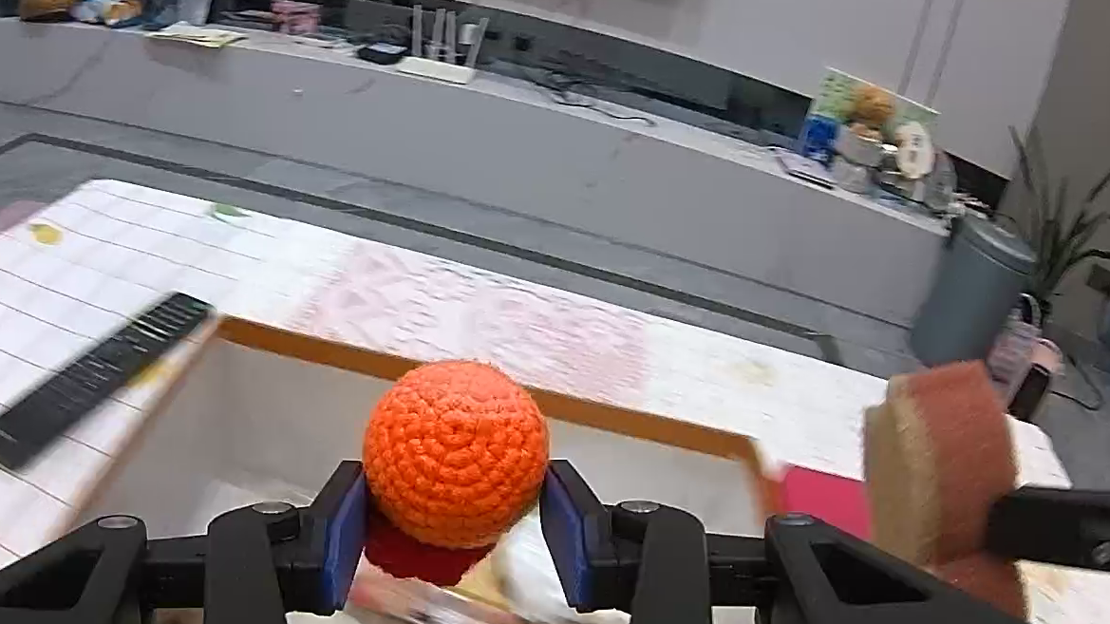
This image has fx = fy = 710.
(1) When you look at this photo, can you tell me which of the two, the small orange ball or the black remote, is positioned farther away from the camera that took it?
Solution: black remote
